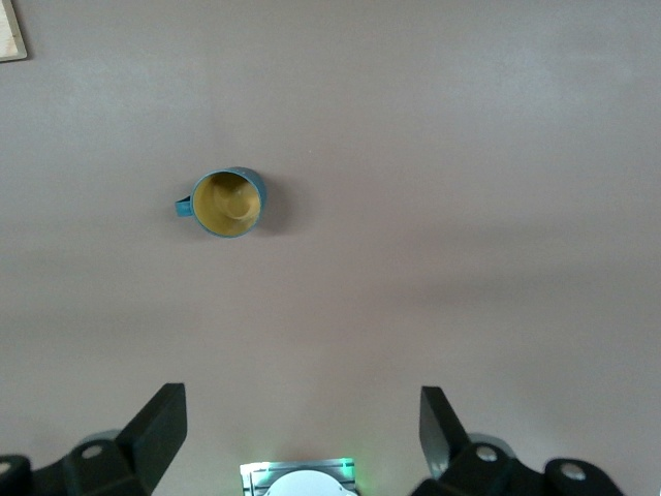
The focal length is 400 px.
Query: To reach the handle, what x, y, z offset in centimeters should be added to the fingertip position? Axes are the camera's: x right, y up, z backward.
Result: [-17.0, 10.6, -32.1]
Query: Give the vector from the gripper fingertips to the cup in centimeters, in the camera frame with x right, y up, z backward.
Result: [-14.1, 12.7, -40.0]
